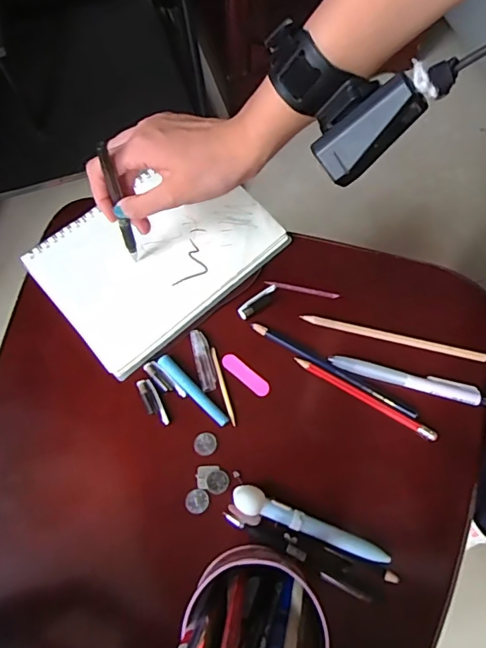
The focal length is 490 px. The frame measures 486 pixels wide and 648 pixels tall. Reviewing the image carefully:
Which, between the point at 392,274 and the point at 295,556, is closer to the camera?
the point at 295,556

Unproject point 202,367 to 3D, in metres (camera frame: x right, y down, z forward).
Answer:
(-0.035, 0.038, 0.433)

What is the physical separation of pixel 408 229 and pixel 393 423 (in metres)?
0.69

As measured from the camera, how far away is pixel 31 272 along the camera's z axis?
451mm

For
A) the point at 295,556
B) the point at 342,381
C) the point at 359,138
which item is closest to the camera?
the point at 359,138

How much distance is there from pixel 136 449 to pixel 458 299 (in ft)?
1.05

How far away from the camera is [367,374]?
0.43 metres

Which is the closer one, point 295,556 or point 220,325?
point 295,556

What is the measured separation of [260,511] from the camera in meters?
0.38

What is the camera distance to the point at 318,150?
320 millimetres

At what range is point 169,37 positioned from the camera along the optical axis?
1.15m

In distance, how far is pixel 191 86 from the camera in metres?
1.18

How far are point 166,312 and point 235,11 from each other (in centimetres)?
68.8

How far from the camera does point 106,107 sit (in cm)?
108.4

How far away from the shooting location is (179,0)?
1.18 meters

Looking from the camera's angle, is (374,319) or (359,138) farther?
(374,319)

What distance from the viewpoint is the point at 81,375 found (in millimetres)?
441

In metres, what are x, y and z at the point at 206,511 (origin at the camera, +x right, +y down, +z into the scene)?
(-0.029, 0.151, 0.397)

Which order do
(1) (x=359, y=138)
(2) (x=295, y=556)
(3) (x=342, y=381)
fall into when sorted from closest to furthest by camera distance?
1. (1) (x=359, y=138)
2. (2) (x=295, y=556)
3. (3) (x=342, y=381)

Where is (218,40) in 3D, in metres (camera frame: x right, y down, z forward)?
(-0.045, -0.533, 0.929)

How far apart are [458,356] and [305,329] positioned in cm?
13.5

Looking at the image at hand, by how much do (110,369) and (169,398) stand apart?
5.8 centimetres

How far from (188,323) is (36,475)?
178mm
